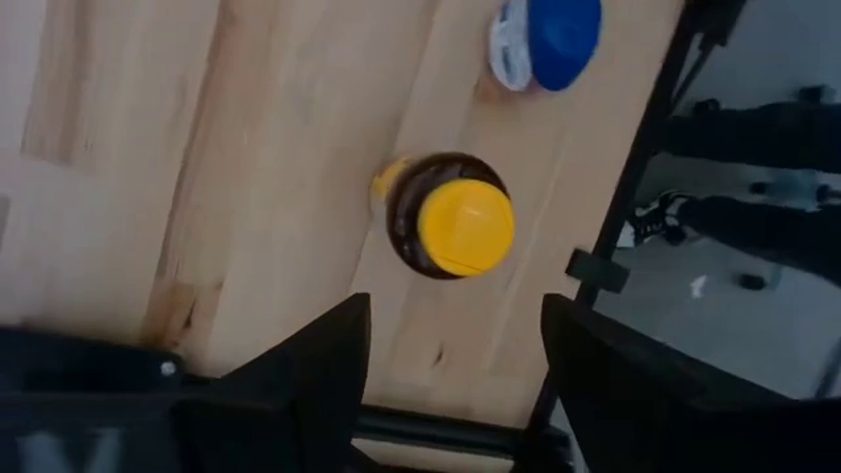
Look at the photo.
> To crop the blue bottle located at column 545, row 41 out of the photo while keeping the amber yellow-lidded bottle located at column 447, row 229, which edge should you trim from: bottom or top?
top
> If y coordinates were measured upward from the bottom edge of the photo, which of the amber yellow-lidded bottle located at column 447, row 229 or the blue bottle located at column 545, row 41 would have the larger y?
the blue bottle
